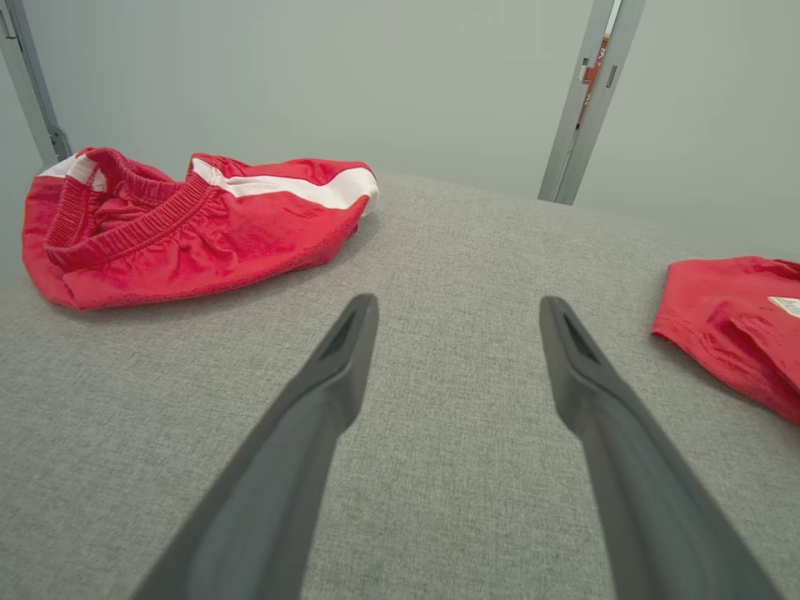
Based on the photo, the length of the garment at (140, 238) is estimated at 0.232 metres.
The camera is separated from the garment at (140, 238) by 0.253 metres.
